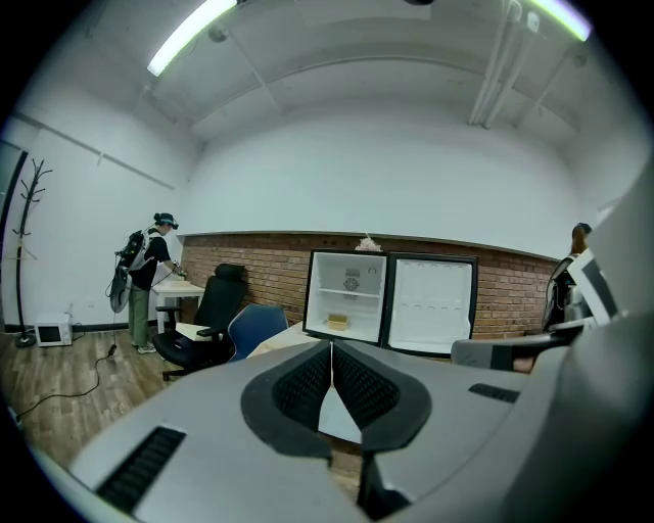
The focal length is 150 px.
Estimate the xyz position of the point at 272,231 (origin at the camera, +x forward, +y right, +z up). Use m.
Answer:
(1.315, -0.510, 0.287)

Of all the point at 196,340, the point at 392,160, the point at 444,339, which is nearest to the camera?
the point at 444,339

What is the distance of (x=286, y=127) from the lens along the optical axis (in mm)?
1425

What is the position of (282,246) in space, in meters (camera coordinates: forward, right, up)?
(1.406, -0.440, 0.158)

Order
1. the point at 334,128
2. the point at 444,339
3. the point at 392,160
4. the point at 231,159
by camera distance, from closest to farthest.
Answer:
1. the point at 444,339
2. the point at 392,160
3. the point at 334,128
4. the point at 231,159

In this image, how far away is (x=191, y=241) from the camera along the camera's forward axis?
6.109ft

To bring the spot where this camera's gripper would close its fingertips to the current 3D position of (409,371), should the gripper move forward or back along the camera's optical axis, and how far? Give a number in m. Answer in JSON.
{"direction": "back", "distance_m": 0.050}

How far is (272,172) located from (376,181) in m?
1.025

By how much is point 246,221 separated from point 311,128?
1.202 m

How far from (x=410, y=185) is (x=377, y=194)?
27.1 cm

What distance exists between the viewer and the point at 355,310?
96.7 centimetres

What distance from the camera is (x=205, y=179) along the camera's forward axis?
67.97 inches

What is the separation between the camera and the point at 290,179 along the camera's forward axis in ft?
4.287

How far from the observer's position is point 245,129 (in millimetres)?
1640

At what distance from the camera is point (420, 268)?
2.091 ft

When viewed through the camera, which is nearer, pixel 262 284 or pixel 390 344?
pixel 390 344

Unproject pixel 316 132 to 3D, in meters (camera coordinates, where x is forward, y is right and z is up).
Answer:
(1.307, -0.137, 1.355)

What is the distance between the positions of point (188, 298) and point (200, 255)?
2.105 ft

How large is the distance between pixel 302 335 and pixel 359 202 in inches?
39.37

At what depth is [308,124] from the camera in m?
1.353

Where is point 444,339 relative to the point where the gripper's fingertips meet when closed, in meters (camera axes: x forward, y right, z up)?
(0.449, 0.505, -0.289)

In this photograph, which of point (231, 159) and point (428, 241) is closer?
point (428, 241)

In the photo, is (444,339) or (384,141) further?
(384,141)

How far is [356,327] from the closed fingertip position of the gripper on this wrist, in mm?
879

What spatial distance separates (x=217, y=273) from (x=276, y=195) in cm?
100.0

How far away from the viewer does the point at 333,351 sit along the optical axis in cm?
10.0

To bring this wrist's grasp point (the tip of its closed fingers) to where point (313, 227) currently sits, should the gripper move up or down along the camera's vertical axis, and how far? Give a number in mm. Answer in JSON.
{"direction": "up", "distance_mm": 342}
